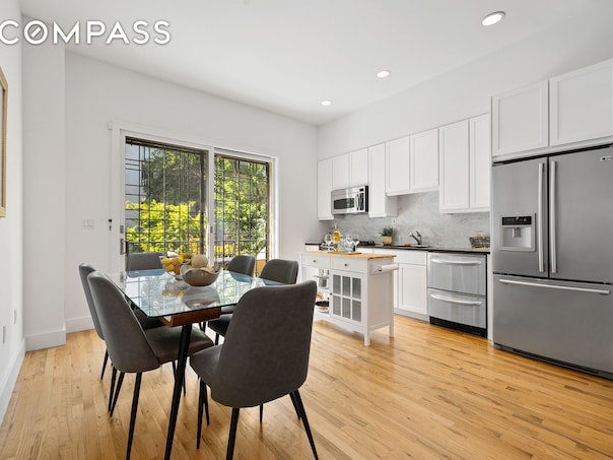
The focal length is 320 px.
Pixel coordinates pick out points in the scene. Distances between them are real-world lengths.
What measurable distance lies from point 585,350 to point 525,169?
5.00 ft

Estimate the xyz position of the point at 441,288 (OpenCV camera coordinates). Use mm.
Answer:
(1532, 666, 3612)

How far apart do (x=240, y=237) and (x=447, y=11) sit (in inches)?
145

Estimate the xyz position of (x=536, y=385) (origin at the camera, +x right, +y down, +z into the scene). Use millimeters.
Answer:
(1652, 1117, 2307)

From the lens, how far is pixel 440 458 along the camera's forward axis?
1.54m

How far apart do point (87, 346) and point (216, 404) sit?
178 cm

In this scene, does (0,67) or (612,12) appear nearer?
(0,67)

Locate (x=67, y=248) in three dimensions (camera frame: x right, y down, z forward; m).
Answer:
(-2.55, 0.19, 3.33)

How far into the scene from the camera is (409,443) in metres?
1.65

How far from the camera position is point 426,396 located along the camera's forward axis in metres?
2.12

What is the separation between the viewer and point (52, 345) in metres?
2.96

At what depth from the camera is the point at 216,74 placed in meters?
3.89

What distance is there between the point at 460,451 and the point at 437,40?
11.5 ft

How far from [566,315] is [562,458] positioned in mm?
1389

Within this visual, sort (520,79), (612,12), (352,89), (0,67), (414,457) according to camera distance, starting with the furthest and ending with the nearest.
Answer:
(352,89)
(520,79)
(612,12)
(0,67)
(414,457)

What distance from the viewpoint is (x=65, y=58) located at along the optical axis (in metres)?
3.34

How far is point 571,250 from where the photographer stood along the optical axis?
8.39 feet

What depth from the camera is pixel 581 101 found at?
2.59 meters

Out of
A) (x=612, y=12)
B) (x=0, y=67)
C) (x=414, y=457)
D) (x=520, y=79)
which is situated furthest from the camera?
(x=520, y=79)

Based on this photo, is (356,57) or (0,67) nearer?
(0,67)

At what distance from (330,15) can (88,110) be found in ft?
9.10

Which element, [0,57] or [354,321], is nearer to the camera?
[0,57]

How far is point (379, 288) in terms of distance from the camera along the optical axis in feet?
10.3
